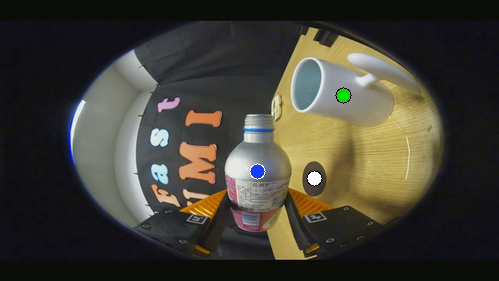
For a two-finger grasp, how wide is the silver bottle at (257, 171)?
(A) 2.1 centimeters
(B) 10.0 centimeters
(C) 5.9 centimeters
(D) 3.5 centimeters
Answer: (C)
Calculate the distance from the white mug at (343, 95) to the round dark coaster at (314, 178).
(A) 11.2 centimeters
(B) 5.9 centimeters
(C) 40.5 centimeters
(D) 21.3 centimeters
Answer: (D)
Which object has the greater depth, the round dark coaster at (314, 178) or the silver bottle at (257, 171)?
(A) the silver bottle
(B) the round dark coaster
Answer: (B)
